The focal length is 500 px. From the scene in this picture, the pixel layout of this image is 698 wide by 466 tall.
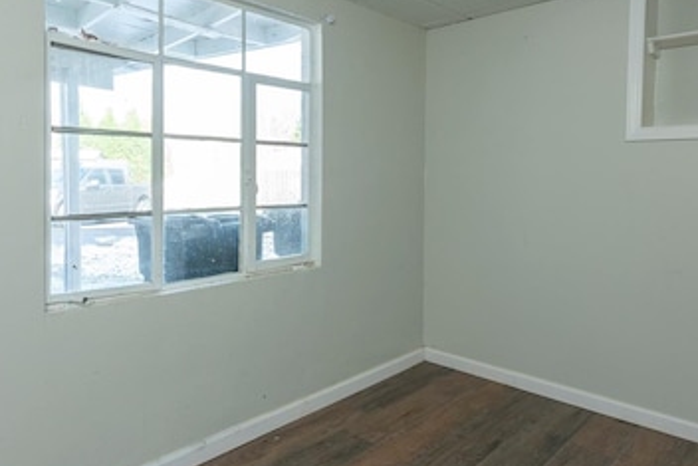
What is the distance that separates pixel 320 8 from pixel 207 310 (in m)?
1.95

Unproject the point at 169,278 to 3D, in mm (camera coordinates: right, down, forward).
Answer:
(-926, 220, 2512)

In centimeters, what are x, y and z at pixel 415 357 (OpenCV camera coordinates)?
(49, 94, 413)

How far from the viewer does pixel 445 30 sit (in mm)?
3819

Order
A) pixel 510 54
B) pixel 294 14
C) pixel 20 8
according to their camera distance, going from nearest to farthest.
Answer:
pixel 20 8, pixel 294 14, pixel 510 54

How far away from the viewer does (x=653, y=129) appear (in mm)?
3065

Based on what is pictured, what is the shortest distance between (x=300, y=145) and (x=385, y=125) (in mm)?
796

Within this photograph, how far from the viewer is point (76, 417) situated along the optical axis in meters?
2.16

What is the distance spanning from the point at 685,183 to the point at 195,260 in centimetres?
278

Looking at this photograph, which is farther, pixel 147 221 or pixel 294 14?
pixel 294 14

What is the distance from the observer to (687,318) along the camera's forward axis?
312cm

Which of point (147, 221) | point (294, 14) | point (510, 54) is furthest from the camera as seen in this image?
point (510, 54)

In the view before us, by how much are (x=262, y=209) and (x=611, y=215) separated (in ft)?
7.11

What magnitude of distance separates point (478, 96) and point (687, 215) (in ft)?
4.84

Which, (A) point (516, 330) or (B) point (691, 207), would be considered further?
(A) point (516, 330)

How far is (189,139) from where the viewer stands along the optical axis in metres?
2.51

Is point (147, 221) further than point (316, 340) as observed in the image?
No

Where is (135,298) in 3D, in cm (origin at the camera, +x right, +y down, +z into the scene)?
(-101, 30, 230)

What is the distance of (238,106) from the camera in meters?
2.75

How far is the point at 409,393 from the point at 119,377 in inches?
78.7

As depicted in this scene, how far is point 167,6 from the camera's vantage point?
92.5 inches

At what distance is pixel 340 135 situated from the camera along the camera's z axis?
3.27 m

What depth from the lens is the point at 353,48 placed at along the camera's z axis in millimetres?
3299
